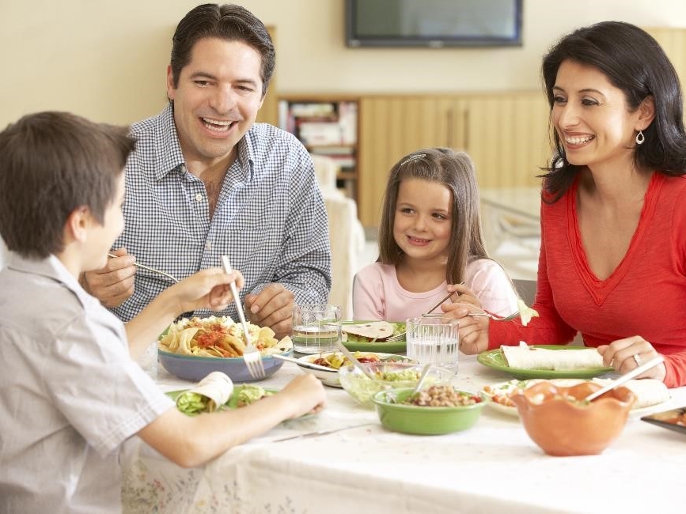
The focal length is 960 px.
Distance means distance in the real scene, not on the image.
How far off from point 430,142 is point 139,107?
2.66 metres

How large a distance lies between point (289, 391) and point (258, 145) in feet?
3.77

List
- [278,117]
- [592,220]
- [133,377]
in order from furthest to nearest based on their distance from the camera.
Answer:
[278,117] → [592,220] → [133,377]

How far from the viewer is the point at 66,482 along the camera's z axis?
132 centimetres

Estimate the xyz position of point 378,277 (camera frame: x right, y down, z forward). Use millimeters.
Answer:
(92, 52, 2487)

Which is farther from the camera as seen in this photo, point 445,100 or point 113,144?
point 445,100

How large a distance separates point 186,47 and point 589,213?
1015mm

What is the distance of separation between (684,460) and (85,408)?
0.78 meters

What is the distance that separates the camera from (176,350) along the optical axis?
1.67 metres

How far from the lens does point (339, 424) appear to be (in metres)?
1.40

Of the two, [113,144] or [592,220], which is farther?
[592,220]

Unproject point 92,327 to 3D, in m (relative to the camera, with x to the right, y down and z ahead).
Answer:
(-0.33, 0.09, 1.27)

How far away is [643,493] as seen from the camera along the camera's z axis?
3.70 feet

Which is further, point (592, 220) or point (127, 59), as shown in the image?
point (127, 59)

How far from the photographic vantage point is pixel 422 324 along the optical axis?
5.57 feet

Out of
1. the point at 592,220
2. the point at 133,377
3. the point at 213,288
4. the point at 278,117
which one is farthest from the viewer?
the point at 278,117

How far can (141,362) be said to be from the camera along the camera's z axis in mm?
1774

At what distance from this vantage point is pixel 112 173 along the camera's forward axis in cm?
138

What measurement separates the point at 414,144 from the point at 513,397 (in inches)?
289

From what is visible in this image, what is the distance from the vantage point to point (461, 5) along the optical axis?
8.41 m

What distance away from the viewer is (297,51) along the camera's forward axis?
28.1 feet

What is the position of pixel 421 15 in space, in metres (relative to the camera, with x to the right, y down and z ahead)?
(0.69, -2.12, 8.41)

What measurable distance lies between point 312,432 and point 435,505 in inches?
10.3
